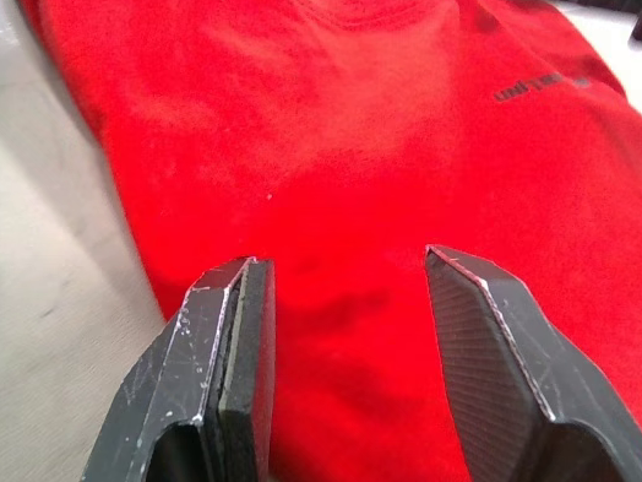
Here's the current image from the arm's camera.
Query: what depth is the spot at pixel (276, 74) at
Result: Approximately 16.2 centimetres.
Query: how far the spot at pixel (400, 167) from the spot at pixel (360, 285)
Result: Approximately 4.4 centimetres.
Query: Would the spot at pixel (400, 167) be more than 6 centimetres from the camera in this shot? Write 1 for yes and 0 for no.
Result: 1
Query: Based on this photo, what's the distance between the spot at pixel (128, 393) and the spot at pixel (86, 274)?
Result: Approximately 6.5 centimetres.
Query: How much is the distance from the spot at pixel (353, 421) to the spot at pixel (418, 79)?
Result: Approximately 14.5 centimetres.
